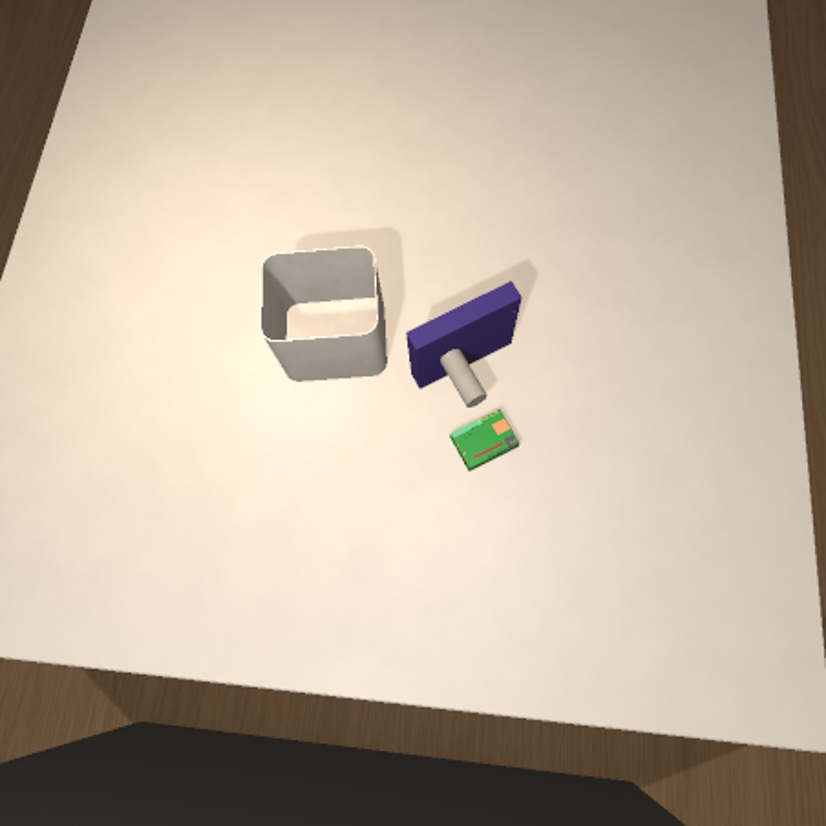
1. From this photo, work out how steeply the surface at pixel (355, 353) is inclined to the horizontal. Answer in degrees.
Around 90 degrees.
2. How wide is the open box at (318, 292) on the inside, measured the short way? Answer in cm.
Around 11.5 centimetres.
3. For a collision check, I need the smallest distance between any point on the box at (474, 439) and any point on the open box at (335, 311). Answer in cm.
Around 12.8 centimetres.
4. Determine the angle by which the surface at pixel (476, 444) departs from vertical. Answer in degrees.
Around 90 degrees.
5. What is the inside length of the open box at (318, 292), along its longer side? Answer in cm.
Around 13.4 centimetres.
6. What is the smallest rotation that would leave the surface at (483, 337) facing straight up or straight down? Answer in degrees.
Around 90 degrees.
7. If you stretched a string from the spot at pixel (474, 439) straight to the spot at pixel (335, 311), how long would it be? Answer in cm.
Around 26.7 centimetres.
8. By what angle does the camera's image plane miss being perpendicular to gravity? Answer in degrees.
Around 20 degrees.
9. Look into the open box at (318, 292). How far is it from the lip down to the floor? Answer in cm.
Around 11.5 centimetres.
